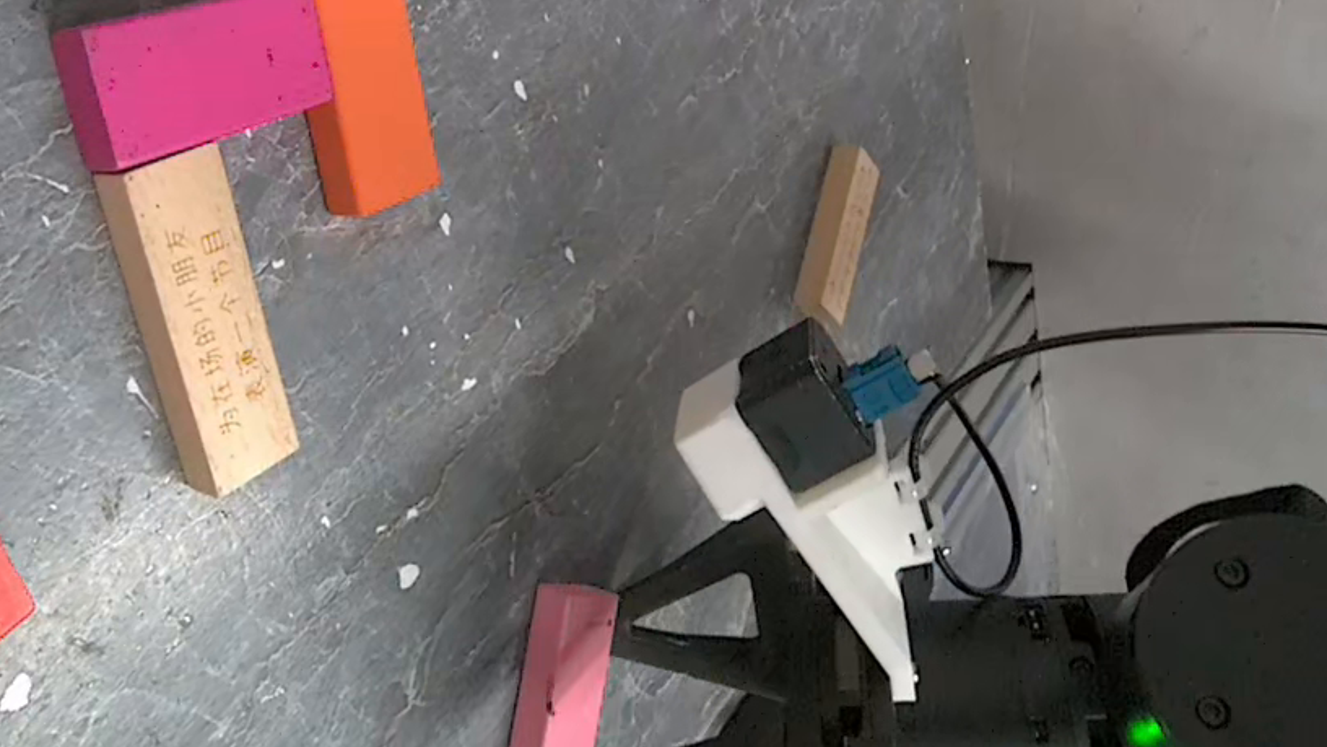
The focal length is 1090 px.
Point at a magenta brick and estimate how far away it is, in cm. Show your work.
Pixel: (181, 78)
Endpoints: (67, 107), (323, 46)
Size in the image = √((323 - 67)² + (107 - 46)²) = 263 px
Physical size ≈ 6.0 cm
Depth = focal length × physical size / size in the image = 1090 × 6.0 / 263 = 24.9 cm
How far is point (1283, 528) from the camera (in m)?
0.227
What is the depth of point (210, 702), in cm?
26.8
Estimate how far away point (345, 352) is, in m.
0.294
